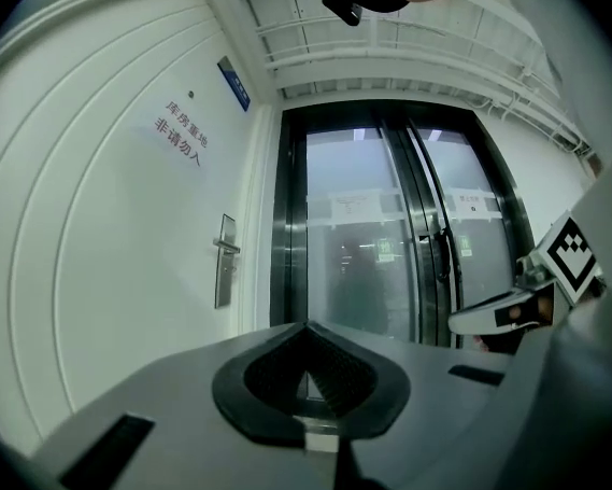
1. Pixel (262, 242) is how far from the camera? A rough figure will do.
About 78 cm.
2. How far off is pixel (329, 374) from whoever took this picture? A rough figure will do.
About 8 cm.
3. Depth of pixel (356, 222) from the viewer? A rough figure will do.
About 99 cm.
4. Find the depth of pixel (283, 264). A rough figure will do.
About 96 cm.
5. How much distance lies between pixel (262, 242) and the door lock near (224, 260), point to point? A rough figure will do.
About 26 cm.
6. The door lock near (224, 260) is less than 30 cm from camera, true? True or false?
False.
